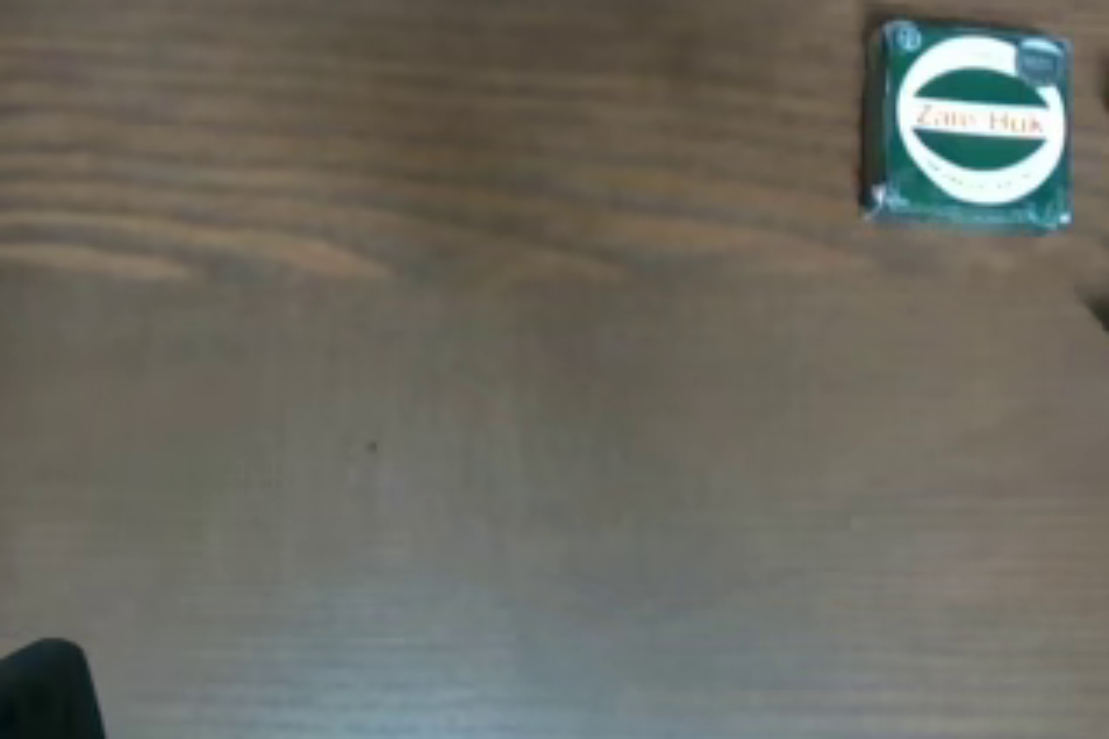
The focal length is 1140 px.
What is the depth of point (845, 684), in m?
0.360
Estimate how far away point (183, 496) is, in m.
0.350
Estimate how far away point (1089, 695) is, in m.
0.366
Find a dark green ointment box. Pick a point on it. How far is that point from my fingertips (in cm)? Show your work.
Where the fingertips would meet: pixel (625, 710), depth ≈ 9.5 cm
Dark green ointment box: pixel (964, 165), depth ≈ 36.5 cm
Ahead = object depth - fingertip depth = 36.5 - 9.5 = 27.0 cm
Right of the fingertips ≈ 10.6 cm
Down from the fingertips ≈ -8.0 cm
Straight-line distance = sqrt(ahead^2 + right^2 + down^2) = sqrt(27.0^2 + 10.6^2 + (-8.0)^2) = 30.1 cm
